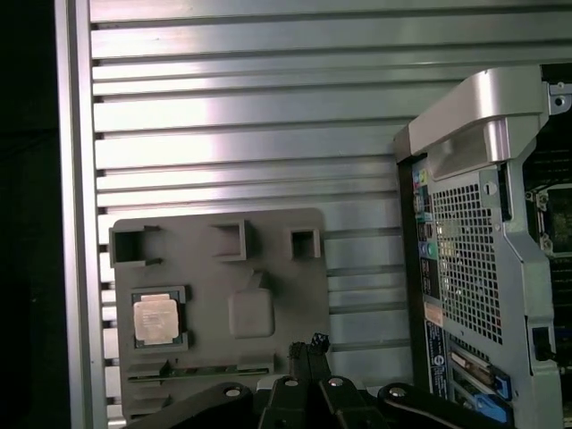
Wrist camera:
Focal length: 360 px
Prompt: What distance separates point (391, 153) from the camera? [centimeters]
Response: ~38.0 centimeters.

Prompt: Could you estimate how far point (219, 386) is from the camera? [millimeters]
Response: ~108 millimeters.

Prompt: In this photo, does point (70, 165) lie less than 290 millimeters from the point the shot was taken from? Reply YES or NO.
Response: NO.

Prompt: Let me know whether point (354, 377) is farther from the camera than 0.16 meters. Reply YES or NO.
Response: YES.

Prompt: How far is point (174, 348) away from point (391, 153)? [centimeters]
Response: ~30.1 centimeters.

